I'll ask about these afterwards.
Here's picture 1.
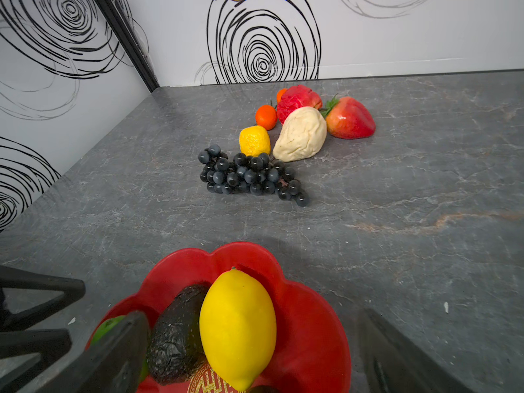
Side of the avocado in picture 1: left.
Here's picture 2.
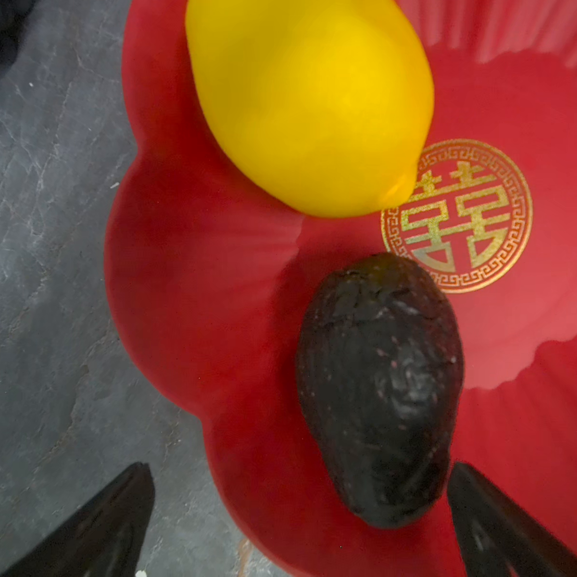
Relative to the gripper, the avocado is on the right.
